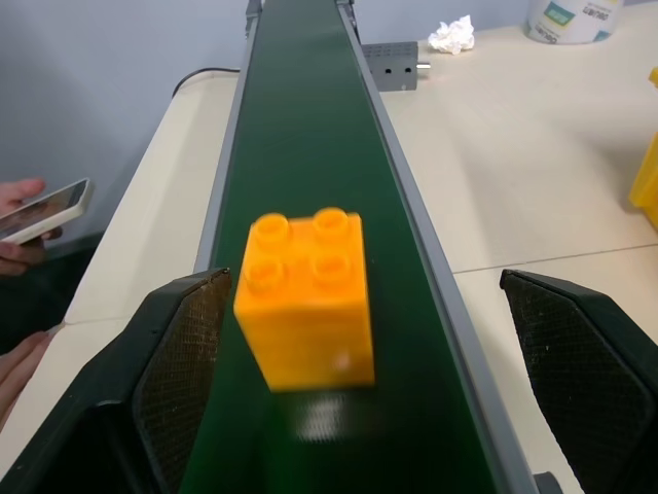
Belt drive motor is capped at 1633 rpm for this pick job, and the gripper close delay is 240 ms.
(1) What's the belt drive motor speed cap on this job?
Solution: The belt drive motor is capped at 1633 rpm.
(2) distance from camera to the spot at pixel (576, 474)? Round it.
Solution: 3 inches.
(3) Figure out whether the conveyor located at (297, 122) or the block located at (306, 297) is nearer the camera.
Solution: The block.
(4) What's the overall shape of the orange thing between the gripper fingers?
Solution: Boxy, with round studs on top
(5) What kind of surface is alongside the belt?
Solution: A pale, cream-coloured tabletop
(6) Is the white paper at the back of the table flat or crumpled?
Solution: It's crumpled into a ball.
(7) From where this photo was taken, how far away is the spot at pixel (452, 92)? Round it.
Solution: 16 inches.
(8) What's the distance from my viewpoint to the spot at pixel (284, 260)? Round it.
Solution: 4 inches.
